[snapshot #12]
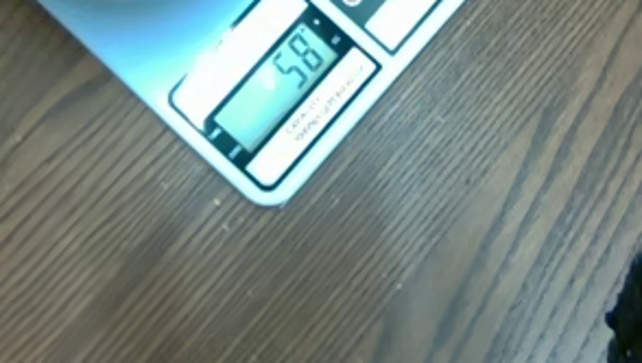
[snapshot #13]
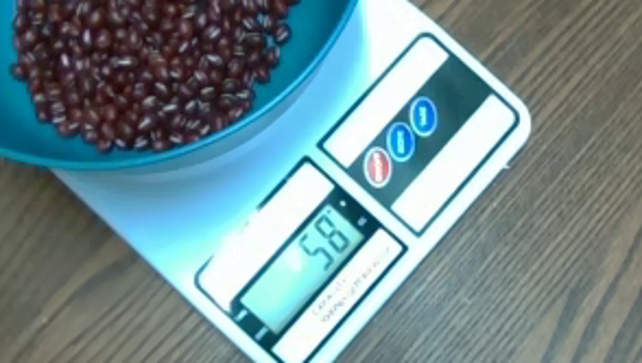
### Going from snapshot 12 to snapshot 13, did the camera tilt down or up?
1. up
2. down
1

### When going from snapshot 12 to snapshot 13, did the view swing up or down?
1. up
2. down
1

